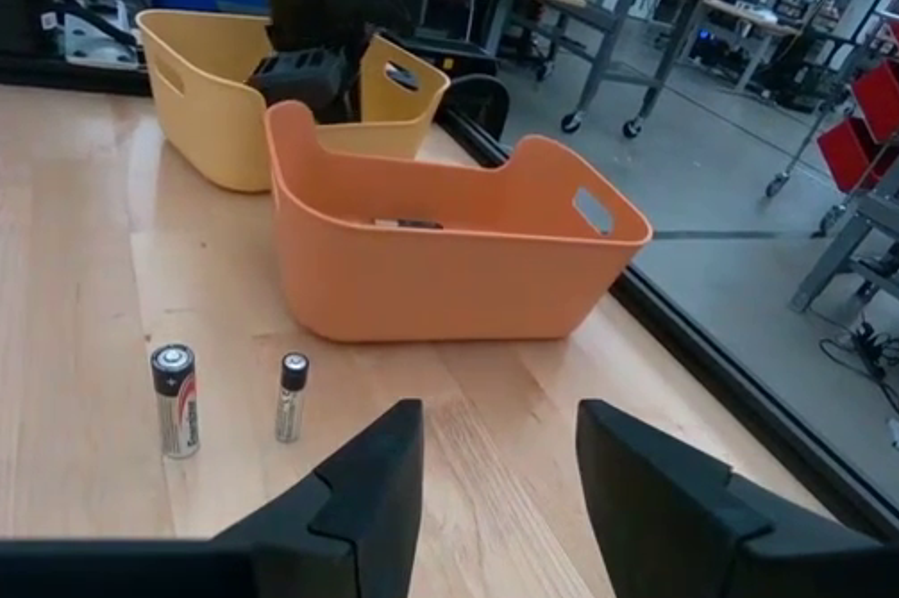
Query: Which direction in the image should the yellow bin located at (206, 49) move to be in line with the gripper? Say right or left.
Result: Right
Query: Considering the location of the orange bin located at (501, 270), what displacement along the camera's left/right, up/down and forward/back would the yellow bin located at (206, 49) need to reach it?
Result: Right 20.6 cm, down 17.8 cm, back 14.6 cm
